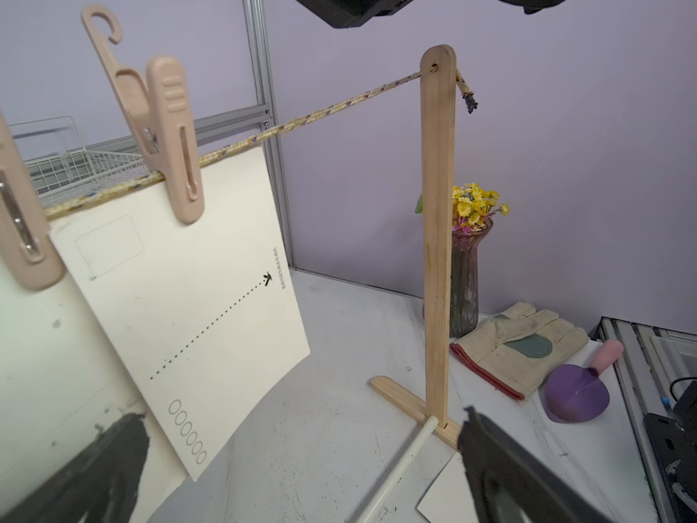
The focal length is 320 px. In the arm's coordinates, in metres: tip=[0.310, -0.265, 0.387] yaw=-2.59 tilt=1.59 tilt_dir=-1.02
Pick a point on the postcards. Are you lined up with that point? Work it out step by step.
Postcards: at (205, 306)
Going straight down, the gripper lands: below the picture
Gap right in the picture ≈ -0.049 m
Gap up in the picture ≈ 0.062 m
Picture right, in the arm's axes = (cos(yaw), sin(yaw)) = (cos(-2.59), sin(-2.59)) = (-0.852, -0.524)
Picture up, in the arm's axes = (-sin(yaw), cos(yaw)) = (0.524, -0.852)
Move = gap right × picture right + gap up × picture up = -0.049 × (-0.852, -0.524) + 0.062 × (0.524, -0.852) = (0.074, -0.027) m
Goal = tip + move = (0.310, -0.265) + (0.074, -0.027) = (0.384, -0.292) m
Length of the move = √(0.074² + (-0.027)²) = 0.079 m
Lined up (within 0.02 m)? 0.079 ≥ 0.02, so no
